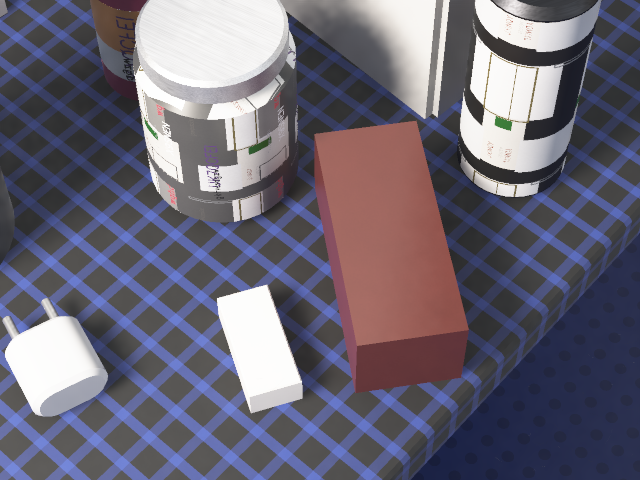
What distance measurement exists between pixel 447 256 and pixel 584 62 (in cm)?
10.4

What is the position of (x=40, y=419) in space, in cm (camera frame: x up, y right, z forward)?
(-7.9, -12.3, 65.5)

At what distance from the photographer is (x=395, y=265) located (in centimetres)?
64.9

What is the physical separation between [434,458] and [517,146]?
81.9 cm

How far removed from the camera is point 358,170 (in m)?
0.677

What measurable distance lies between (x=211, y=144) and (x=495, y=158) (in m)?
0.136

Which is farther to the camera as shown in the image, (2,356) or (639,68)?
(639,68)

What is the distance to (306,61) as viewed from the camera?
769 mm

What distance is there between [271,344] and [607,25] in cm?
26.7

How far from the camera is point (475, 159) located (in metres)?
0.705

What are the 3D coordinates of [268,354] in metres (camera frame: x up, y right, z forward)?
(-0.050, -0.023, 0.654)

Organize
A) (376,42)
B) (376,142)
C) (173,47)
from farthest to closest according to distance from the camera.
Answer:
(376,42)
(376,142)
(173,47)

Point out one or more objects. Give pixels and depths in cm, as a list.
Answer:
- jar (218,104): 63.9 cm

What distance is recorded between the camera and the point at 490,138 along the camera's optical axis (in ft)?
2.246

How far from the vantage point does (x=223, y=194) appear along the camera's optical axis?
687 millimetres

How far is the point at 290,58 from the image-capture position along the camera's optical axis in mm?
657

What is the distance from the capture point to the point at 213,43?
638 mm
